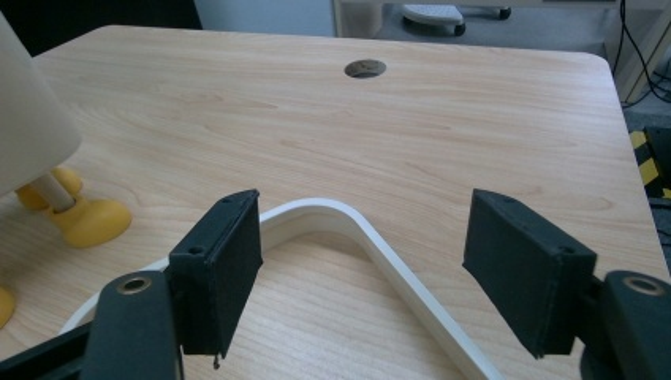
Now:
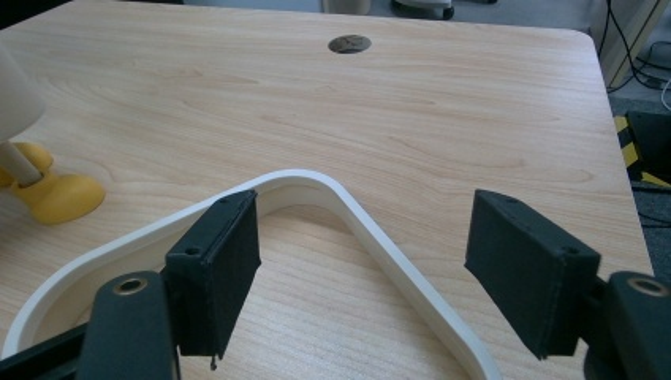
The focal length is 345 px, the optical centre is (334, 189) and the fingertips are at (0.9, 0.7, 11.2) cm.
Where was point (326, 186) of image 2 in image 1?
[344, 212]
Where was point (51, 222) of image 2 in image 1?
[81, 246]
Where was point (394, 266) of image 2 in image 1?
[412, 294]
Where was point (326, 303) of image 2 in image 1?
[347, 331]
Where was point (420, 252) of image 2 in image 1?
[438, 281]
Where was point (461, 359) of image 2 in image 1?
out of view
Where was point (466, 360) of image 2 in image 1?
out of view
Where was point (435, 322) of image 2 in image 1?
[455, 352]
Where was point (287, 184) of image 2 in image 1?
[307, 211]
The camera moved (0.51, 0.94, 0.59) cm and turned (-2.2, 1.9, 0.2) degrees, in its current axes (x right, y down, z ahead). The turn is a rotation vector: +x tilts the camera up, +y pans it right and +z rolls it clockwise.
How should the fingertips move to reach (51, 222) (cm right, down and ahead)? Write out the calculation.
In image 1: (81, 246)
Lens distortion: small
Corrected for the turn = (81, 246) rotated by (2.2, -1.9, -0.2) degrees = (65, 235)
Shift in x = 65 - 51 = 14 px
Pixels from centre = 65 - 334 = -269 px
Depth = (focal length × move right - pixels from centre × move ahead) / shift = (345 × 0.51 - (-269) × 0.59) / 14 = (175.95 - (-158.71)) / 14 = 334.66 / 14 = 23.9 cm
Right of the camera ≈ -19.9 cm
Down from the camera ≈ 2.3 cm
From the fingertips = (right, down, depth) - fingertips = (-19.9, 2.3, 23.9) - (0.9, 0.7, 11.2) = (-20.8, 1.6, 12.7) cm
Between the fingers? no
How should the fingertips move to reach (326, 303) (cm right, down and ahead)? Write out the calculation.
In image 1: (347, 331)
Lens distortion: small
Corrected for the turn = (347, 331) rotated by (2.2, -1.9, -0.2) degrees = (336, 316)
Shift in y = 316 - 303 = 13 px
Pixels from centre = 316 - 189 = 127 px
Depth = (focal length × move down - pixels from centre × move ahead) / shift = (345 × 0.94 - 127 × 0.59) / 13 = (324.3 - 74.93) / 13 = 249.37 / 13 = 19.2 cm
Right of the camera = (x - centre x) × depth / focal length = (326 - 334) × 19.2 / 345 = -0.4 cm
Down from the camera = (y - centre y) × depth / focal length = (303 - 189) × 19.2 / 345 = 6.3 cm
From the fingertips = (right, down, depth) - fingertips = (-0.4, 6.3, 19.2) - (0.9, 0.7, 11.2) = (-1.3, 5.6, 8.0) cm
Between the fingers? no
